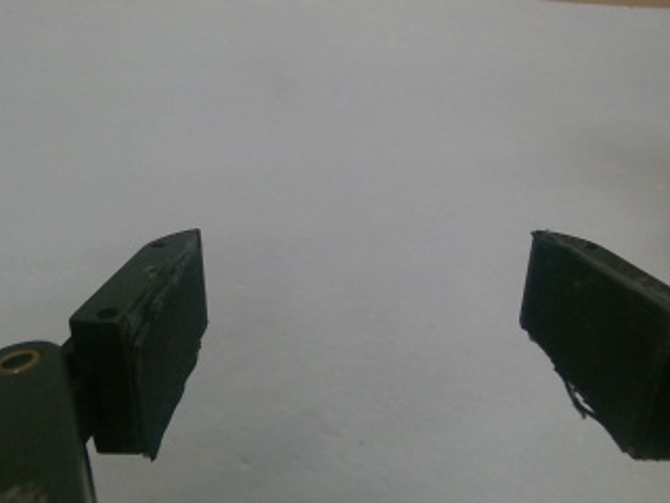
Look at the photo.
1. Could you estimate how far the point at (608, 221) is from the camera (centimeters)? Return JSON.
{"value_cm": 23.6}
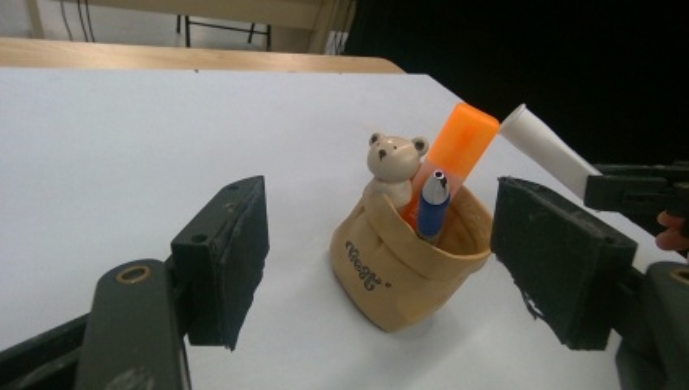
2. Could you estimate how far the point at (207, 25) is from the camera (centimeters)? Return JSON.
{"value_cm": 208.4}
